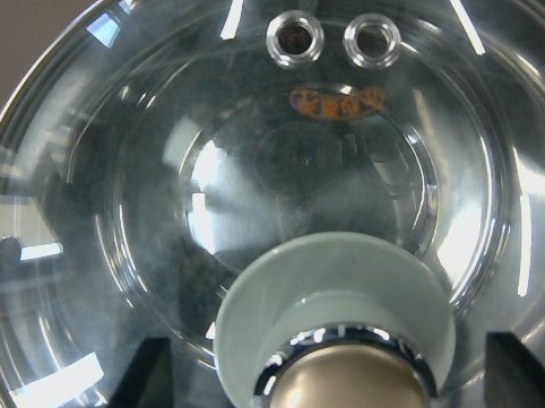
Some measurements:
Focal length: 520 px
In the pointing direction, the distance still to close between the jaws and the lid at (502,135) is 6.9 centimeters.
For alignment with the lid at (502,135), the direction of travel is right.
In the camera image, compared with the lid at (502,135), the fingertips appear lower.
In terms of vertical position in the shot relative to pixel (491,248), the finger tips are further down.
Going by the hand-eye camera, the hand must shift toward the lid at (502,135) up.
